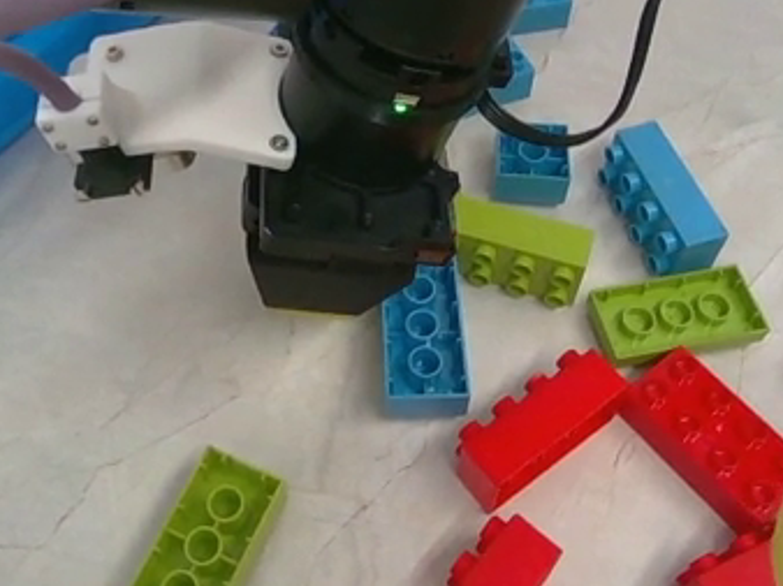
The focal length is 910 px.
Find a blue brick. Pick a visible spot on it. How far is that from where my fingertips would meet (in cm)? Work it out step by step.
Where the fingertips would meet: at (323, 520), depth ≈ 9.3 cm
Blue brick: at (649, 186), depth ≈ 38.1 cm
Forward = object depth - fingertip depth = 38.1 - 9.3 = 28.8 cm
Right of the fingertips ≈ 13.9 cm
Down from the fingertips ≈ -3.1 cm
Total distance = √(forward² + right² + down²) = √(28.8² + 13.9² + (-3.1)²) = 32.1 cm
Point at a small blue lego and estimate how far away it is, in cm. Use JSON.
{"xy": [531, 174], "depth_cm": 39.6}
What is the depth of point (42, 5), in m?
0.159
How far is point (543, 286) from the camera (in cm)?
37.7
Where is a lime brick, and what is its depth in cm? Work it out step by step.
Position in the image: (186, 584)
Edges: (162, 529), (247, 576)
Span in the image = √((247 - 162)² + (576 - 529)²) = 97 px
Actual span ≈ 3.4 cm
Distance from the camera = focal length · actual span / span in the image = 910 · 3.4 / 97 = 31.9 cm
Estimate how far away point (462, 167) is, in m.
0.429
